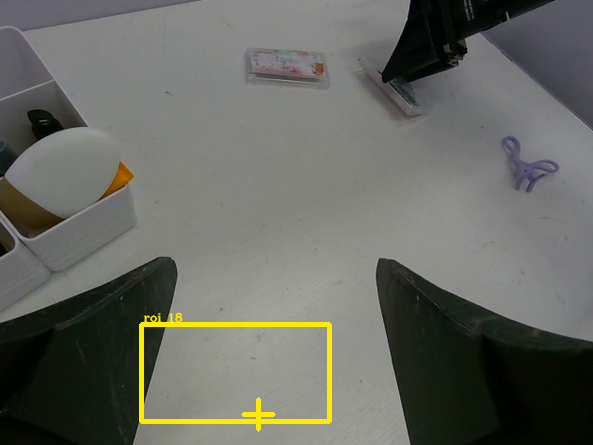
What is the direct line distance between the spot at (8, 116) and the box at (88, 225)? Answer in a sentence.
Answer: The distance is about 10.8 centimetres.
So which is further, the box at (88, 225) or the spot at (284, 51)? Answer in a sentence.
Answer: The spot at (284, 51) lies farther out.
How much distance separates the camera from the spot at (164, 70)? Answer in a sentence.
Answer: The spot at (164, 70) sits about 49.1 centimetres away.
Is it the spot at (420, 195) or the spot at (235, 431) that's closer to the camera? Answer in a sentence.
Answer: The closer one is the spot at (235, 431).
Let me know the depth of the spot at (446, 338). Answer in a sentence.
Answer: It's 8.5 centimetres away.
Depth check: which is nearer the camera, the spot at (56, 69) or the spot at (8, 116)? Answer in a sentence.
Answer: The spot at (8, 116) is closer.
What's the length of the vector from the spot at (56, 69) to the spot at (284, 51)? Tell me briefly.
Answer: Close to 30.4 centimetres.
